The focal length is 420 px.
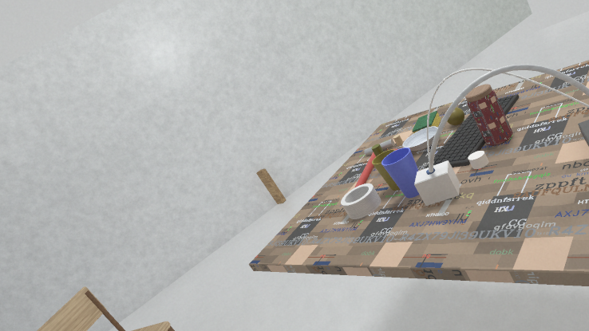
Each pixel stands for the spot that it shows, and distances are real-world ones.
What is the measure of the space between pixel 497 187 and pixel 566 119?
27.2 cm

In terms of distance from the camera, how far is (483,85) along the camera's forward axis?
40.82 inches

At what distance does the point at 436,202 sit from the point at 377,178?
33.9 cm

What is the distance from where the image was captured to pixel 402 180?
104.1cm

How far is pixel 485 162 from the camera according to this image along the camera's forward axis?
3.248ft

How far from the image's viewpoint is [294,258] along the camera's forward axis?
1.144 m

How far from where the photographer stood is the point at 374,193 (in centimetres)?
112.8

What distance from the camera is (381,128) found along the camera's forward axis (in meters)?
1.723

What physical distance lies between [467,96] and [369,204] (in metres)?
0.370

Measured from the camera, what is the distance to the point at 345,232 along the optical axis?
1.104 metres

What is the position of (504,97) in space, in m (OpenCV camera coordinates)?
(0.639, -0.205, 1.244)

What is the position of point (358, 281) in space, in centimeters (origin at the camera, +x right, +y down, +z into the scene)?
(40.0, 71.1, 251.1)

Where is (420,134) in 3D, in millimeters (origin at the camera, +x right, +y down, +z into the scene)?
(420, -101, 1358)

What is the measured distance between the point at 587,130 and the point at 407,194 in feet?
1.353

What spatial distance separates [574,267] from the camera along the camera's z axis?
59.4 centimetres

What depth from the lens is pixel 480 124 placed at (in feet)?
3.423
